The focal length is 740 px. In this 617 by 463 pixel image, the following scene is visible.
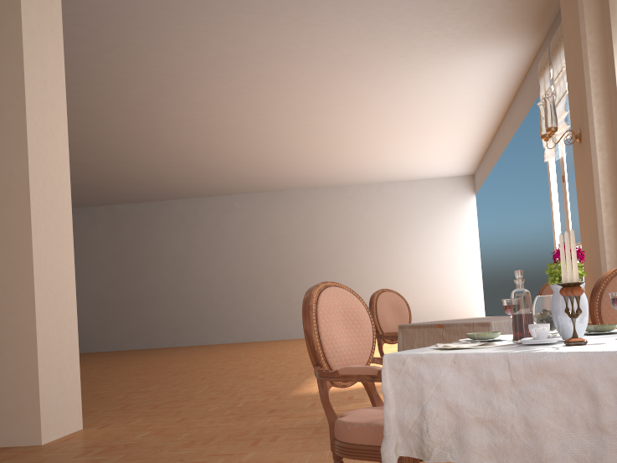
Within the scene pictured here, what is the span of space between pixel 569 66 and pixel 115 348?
55.9ft

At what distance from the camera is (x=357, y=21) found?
846 cm

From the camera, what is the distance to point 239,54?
9336 millimetres

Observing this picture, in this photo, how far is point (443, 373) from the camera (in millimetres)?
2081

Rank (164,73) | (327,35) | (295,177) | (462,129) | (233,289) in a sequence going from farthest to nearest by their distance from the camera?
(233,289) > (295,177) > (462,129) > (164,73) > (327,35)

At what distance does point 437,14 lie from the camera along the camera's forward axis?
331 inches

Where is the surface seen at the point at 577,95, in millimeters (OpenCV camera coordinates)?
(1983, -1007, 5451)

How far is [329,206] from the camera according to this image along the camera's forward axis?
1993cm

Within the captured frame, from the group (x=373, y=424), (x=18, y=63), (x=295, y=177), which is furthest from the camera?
(x=295, y=177)

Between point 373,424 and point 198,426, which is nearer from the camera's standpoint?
point 373,424

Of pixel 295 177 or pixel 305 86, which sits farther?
pixel 295 177

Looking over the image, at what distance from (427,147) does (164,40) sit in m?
8.10

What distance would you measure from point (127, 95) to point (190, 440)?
690 cm

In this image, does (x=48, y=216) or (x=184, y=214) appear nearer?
(x=48, y=216)

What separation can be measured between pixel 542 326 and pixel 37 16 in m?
4.93

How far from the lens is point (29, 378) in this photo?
5278 mm

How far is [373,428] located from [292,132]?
37.5ft

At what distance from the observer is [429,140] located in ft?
49.0

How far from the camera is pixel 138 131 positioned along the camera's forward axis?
1285 centimetres

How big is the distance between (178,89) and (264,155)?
492 cm

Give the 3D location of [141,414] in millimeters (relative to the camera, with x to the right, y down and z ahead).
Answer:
(-1461, 1602, 6516)

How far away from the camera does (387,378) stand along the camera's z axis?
2.21 metres

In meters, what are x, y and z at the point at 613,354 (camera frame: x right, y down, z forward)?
(0.74, 0.30, 1.77)
